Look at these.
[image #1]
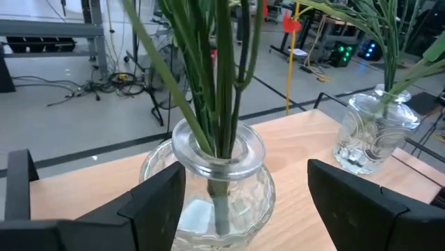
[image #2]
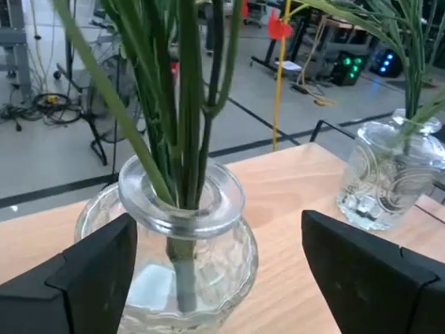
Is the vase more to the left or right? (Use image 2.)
right
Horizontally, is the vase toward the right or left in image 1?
right
